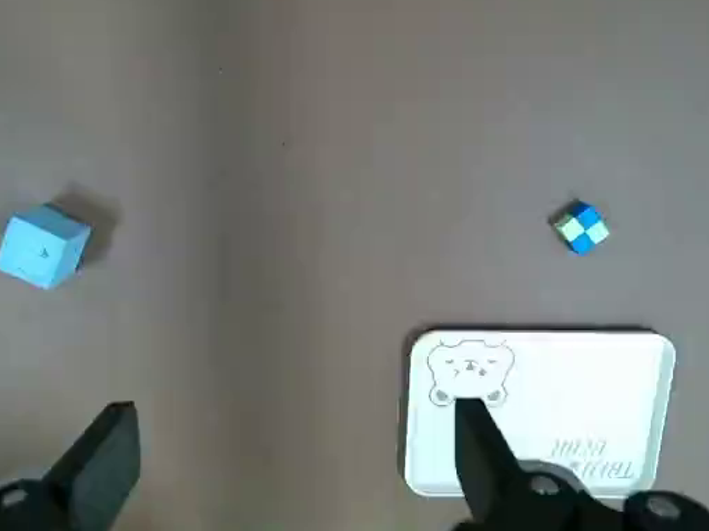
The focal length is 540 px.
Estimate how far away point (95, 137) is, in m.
0.580
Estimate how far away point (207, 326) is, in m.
0.625
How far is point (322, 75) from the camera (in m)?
0.565
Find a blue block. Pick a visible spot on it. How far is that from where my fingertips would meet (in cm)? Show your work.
Where the fingertips would meet: at (301, 402), depth: about 15.6 cm
Blue block: at (43, 243), depth: about 55.1 cm
Ahead = object depth - fingertip depth = 55.1 - 15.6 = 39.5 cm
Right of the fingertips: about -28.7 cm
Down from the fingertips: about -2.5 cm
Distance = sqrt(ahead^2 + right^2 + down^2) = sqrt(39.5^2 + (-28.7)^2 + (-2.5)^2) = 48.9 cm
